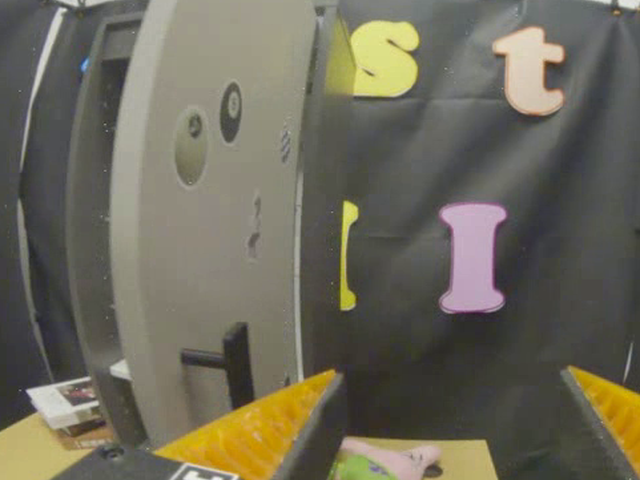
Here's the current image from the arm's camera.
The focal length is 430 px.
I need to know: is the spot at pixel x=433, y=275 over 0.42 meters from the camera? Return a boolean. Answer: True
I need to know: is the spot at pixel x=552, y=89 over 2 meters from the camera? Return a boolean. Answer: False
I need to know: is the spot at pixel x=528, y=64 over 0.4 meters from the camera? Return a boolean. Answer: True
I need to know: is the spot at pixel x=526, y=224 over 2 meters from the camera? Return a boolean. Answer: False
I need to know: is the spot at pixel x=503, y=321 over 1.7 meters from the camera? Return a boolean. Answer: False
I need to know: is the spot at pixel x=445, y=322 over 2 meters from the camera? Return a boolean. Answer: False
